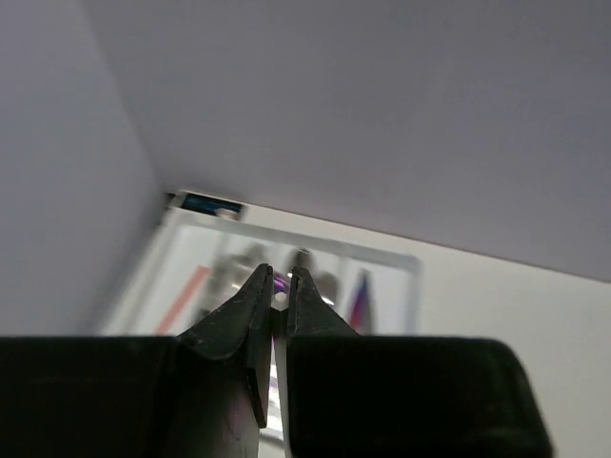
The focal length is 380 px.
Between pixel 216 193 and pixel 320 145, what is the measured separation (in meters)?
0.226

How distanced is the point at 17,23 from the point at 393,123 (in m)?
0.367

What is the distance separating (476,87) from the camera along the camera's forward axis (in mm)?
358

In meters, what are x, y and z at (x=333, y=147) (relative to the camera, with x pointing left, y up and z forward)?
(-0.044, 0.107, 0.472)

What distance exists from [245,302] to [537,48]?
352 mm

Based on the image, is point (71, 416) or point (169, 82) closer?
point (71, 416)

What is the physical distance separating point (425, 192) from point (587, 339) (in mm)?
301

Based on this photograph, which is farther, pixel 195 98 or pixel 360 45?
pixel 195 98

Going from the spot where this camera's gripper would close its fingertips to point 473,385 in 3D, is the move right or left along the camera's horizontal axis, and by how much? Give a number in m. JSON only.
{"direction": "right", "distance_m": 0.020}

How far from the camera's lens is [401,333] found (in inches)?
19.88

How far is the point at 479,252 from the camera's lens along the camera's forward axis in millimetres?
569

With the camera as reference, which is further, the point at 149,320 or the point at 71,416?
the point at 149,320

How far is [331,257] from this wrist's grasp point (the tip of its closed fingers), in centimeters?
41.8

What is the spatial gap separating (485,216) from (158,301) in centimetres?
46.4

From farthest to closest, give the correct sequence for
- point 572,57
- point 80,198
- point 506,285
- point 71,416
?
point 506,285 > point 80,198 > point 572,57 > point 71,416

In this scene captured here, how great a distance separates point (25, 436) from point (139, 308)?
1.754 ft

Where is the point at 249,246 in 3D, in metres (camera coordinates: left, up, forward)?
(0.074, -0.021, 0.573)

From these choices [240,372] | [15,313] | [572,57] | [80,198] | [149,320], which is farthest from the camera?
[149,320]

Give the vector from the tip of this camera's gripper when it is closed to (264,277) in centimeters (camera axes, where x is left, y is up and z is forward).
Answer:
(0.6, 0.2, -2.2)

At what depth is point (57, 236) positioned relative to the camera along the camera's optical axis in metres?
0.418

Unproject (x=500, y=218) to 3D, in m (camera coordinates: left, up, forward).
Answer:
(-0.270, 0.018, 0.497)

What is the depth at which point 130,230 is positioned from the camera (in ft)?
1.823

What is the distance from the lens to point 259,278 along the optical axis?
0.415ft

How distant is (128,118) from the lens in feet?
1.630

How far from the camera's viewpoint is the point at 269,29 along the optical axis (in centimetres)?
36.4

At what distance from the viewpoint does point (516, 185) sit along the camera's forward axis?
0.444m

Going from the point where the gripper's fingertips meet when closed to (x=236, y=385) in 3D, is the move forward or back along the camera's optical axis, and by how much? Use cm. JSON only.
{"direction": "back", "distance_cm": 9.0}
